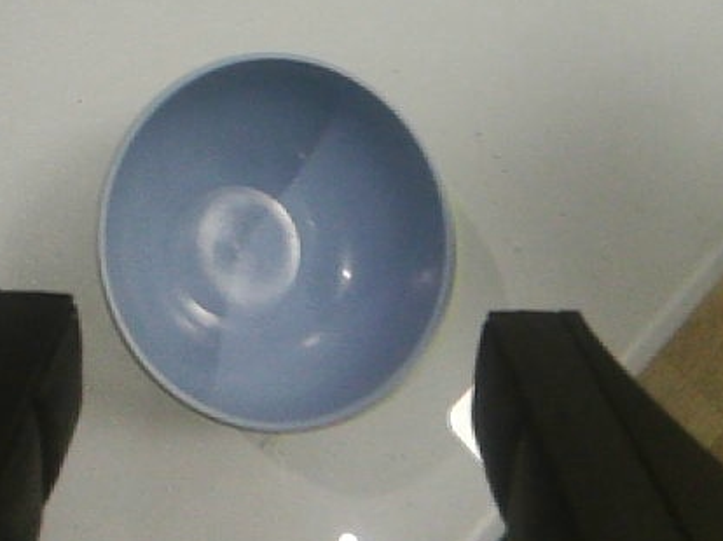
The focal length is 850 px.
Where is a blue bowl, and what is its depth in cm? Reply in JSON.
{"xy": [278, 250], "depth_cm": 36.6}
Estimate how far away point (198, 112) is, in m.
0.336
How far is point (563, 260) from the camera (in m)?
0.381
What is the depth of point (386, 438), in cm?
35.1
